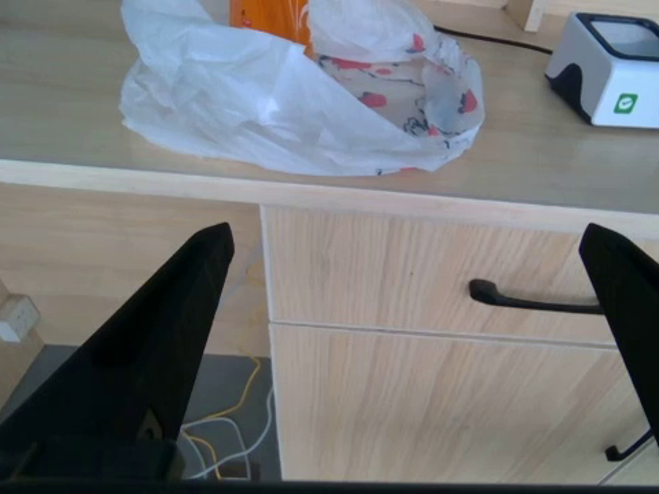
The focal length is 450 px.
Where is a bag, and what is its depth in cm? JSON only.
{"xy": [214, 104], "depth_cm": 23.4}
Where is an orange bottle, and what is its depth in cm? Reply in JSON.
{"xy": [287, 21], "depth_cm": 33.9}
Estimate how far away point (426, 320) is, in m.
0.40
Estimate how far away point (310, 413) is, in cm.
51.2
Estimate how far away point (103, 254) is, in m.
0.98
